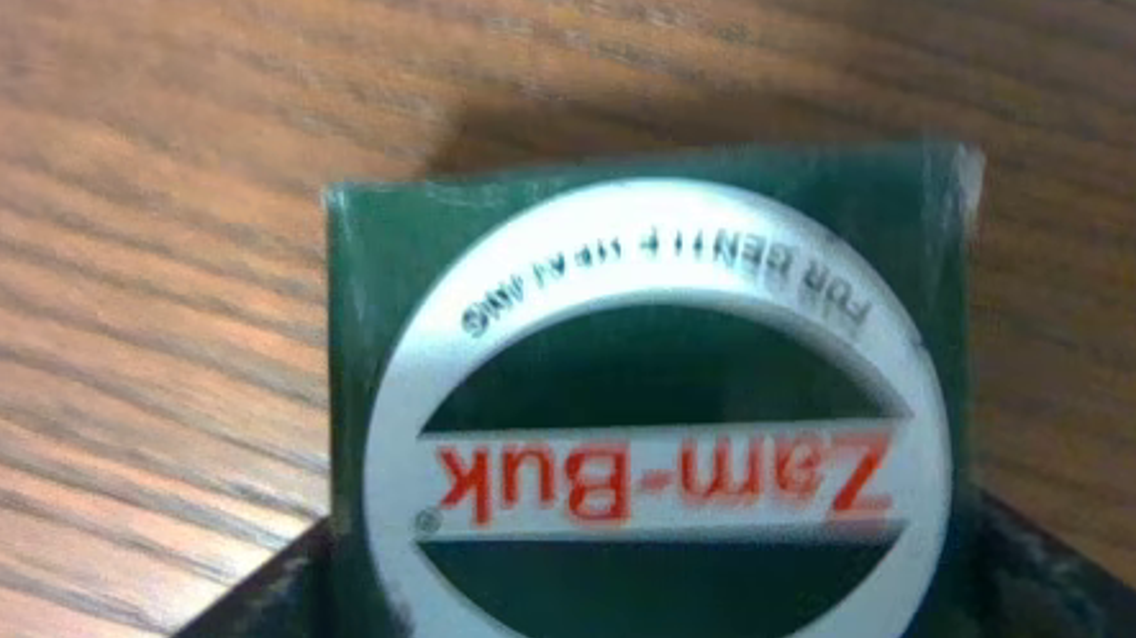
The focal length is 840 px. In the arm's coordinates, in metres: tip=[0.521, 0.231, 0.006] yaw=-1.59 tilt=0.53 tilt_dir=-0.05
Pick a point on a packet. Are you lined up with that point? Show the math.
Packet: at (657, 500)
Going straight down, the gripper lands at: (621, 575)
Offset right in the image ≈ 0.003 m
Offset up in the image ≈ 0.012 m
Image right, in the arm's axes = (cos(yaw), sin(yaw)) = (cos(-1.59), sin(-1.59)) = (-0.019, -1.000)
Image up, in the arm's axes = (-sin(yaw), cos(yaw)) = (1.000, -0.019)
Move = offset right · image right + offset up · image up = 0.003 · (-0.019, -1.000) + 0.012 · (1.000, -0.019) = (0.012, -0.003) m
Target = tip + move = (0.521, 0.231) + (0.012, -0.003) = (0.533, 0.228) m
Length of the move = √(0.012² + (-0.003)²) = 0.012 m
Lined up (within 0.02 m)? 0.012 < 0.02, so yes
